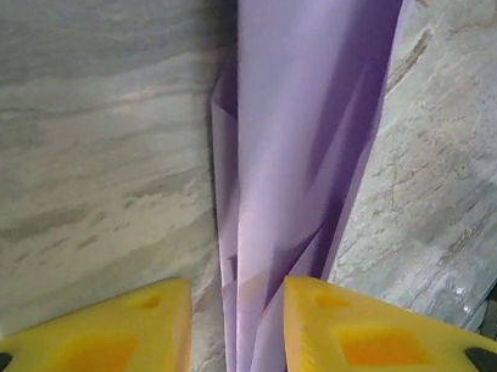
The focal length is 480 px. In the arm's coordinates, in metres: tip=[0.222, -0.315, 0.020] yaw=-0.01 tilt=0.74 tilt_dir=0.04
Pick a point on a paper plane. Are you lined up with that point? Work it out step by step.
Paper plane: pixel (319, 38)
Spot straight below the gripper: (212, 285)
Error right in the image ~ 0.027 m
Error up in the image ~ 0.047 m
Image right, in the arm's axes = (cos(yaw), sin(yaw)) = (cos(-0.01), sin(-0.01)) = (1.000, -0.010)
Image up, in the arm's axes = (-sin(yaw), cos(yaw)) = (0.010, 1.000)
Move = error right * image right + error up * image up = 0.027 * (1.000, -0.010) + 0.047 * (0.010, 1.000) = (0.027, 0.047) m
New position = tip + move = (0.222, -0.315) + (0.027, 0.047) = (0.249, -0.268) m
Distance to move = sqrt(0.027**2 + 0.047**2) = 0.054 m
Lined up (within 0.02 m)? 0.054 >= 0.02, so no
